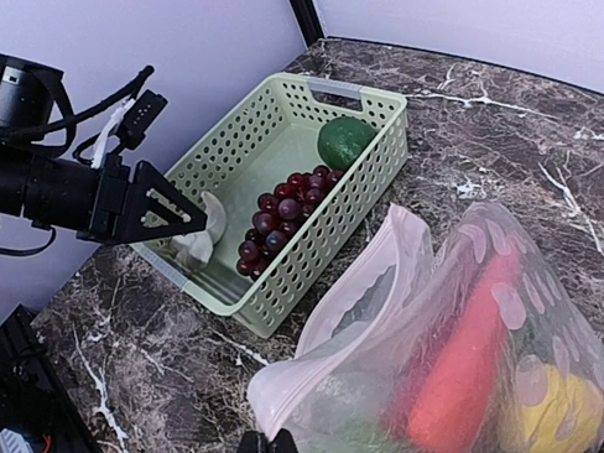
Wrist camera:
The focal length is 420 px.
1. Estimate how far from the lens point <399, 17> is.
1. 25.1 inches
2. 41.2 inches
1
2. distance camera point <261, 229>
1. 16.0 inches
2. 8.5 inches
1
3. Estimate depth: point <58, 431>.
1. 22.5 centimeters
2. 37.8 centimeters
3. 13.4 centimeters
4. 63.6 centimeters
2
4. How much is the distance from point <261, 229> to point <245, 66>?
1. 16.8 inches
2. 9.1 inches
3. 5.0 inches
1
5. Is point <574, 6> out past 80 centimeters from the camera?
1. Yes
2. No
2
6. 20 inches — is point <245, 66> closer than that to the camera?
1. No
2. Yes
1
